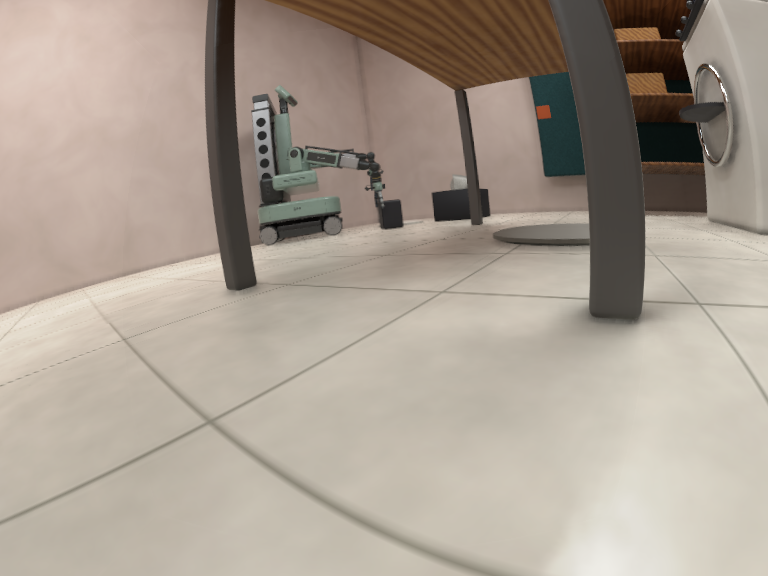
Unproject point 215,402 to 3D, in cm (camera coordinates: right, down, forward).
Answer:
(-11.1, 7.5, 19.1)

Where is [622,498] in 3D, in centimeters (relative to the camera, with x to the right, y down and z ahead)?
(8.6, 7.6, 8.1)

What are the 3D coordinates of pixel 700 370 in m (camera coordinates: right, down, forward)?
(0.195, 0.051, 0.135)

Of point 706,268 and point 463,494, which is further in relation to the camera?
point 706,268

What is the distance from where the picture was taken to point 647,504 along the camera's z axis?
74 mm

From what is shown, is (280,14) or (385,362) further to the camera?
(280,14)

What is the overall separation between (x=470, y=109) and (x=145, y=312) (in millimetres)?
3130

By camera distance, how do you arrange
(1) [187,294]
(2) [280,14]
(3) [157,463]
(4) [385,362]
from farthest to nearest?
(2) [280,14], (1) [187,294], (4) [385,362], (3) [157,463]

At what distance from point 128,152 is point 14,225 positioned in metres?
0.881

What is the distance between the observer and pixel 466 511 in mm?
97

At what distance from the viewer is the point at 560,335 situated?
230 millimetres

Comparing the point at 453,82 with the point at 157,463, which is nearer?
the point at 157,463

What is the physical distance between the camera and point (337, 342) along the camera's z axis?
0.279m

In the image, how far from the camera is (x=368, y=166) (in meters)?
1.951

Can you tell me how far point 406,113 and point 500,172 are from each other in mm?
1195

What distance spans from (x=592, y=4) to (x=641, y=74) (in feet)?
6.940

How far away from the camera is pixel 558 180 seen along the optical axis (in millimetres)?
2509

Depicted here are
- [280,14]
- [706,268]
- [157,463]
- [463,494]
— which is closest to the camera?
[463,494]

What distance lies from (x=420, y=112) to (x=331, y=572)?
3.566 metres

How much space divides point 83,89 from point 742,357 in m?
2.715

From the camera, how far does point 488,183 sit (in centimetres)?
289.4

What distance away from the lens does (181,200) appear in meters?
1.935

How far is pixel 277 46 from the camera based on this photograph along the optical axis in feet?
7.847
